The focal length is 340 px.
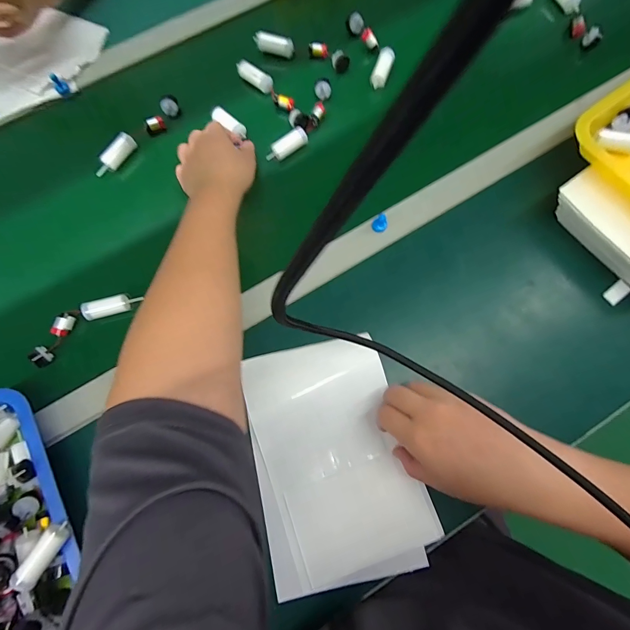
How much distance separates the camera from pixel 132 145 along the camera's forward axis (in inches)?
18.67

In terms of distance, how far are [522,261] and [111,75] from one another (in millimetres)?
649

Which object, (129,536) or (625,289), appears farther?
(625,289)

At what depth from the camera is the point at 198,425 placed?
0.691 feet

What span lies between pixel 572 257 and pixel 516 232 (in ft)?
0.25

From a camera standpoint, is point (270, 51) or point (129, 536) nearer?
point (129, 536)

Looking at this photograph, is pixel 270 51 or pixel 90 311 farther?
pixel 270 51

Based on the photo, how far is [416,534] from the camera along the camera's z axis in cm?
34.3

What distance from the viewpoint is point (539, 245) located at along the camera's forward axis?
1.391ft

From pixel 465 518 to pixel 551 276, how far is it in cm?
29.5

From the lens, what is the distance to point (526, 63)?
1.832ft

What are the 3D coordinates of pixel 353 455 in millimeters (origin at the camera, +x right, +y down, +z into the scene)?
(41, 150, 367)

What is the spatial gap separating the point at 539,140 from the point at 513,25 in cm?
31.7

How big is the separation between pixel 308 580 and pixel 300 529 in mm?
44

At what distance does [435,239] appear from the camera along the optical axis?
1.409ft

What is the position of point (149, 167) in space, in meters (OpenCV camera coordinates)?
(-0.236, -0.210, 0.491)

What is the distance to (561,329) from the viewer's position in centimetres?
40.8

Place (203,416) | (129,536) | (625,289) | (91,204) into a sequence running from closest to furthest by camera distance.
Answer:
(129,536) < (203,416) < (625,289) < (91,204)

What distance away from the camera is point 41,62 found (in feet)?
1.71

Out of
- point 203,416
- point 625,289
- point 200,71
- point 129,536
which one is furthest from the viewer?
point 200,71

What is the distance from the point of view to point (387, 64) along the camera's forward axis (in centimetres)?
48.9

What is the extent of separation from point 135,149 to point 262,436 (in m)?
0.42

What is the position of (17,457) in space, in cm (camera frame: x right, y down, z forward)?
(-31.1, 14.9, 36.0)
